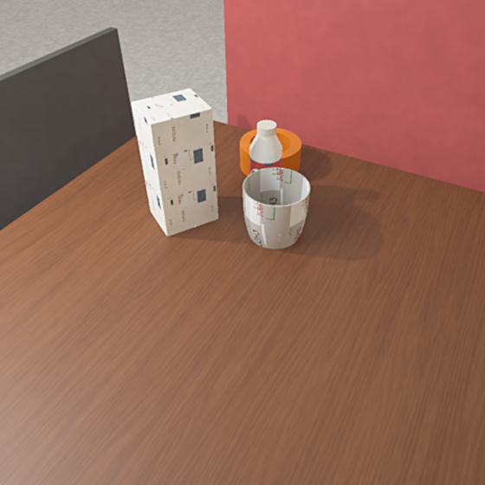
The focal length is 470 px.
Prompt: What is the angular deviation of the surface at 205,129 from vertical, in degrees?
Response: ~0 deg

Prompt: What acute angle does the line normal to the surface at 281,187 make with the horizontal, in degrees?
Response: ~3 deg

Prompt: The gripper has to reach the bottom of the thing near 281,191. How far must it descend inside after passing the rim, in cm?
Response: ~8.1 centimetres

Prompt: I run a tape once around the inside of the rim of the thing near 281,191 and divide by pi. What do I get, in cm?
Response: ~9.5 centimetres

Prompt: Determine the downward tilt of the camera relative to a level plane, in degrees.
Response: ~42 deg

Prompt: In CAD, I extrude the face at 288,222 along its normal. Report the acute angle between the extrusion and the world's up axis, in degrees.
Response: ~88 deg

